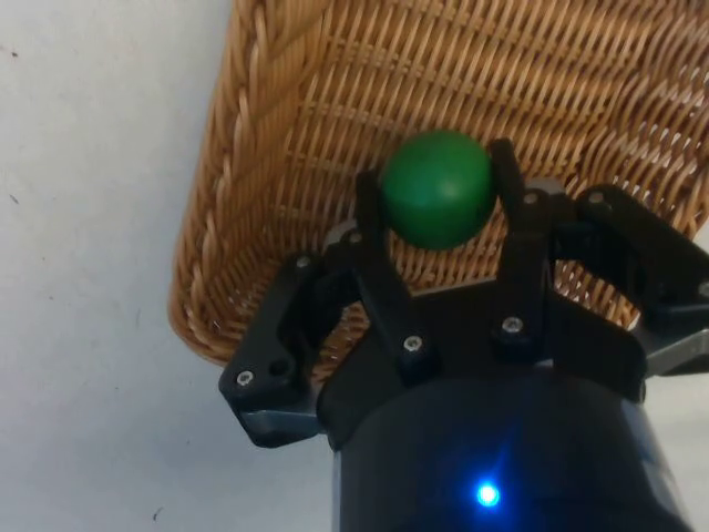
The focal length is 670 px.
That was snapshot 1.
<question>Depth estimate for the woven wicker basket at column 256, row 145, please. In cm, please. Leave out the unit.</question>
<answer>25</answer>
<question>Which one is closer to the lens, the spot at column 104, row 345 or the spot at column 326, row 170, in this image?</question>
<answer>spot at column 326, row 170</answer>
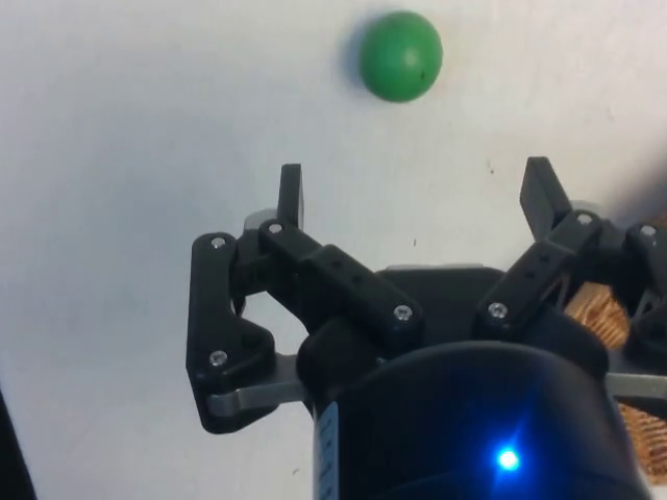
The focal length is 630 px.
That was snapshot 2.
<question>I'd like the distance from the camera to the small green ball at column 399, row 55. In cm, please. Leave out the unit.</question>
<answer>31</answer>
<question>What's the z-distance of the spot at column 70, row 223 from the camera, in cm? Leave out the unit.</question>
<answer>41</answer>
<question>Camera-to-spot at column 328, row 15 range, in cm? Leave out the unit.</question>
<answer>34</answer>
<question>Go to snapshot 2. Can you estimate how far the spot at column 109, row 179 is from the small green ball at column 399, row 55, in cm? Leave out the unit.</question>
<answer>19</answer>
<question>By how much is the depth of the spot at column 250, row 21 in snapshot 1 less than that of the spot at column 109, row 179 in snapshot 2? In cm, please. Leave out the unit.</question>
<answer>18</answer>
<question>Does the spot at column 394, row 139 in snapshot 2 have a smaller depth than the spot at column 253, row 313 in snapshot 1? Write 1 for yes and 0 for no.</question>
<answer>0</answer>
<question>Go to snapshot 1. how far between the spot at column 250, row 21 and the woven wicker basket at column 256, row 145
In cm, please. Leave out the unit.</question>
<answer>5</answer>
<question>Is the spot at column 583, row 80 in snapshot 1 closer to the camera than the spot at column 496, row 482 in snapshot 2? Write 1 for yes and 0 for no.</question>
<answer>0</answer>
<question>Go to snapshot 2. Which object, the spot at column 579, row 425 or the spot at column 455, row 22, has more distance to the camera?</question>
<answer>spot at column 455, row 22</answer>
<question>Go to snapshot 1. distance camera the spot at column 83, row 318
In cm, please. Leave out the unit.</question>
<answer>35</answer>
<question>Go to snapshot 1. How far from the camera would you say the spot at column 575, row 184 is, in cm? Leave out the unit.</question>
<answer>31</answer>
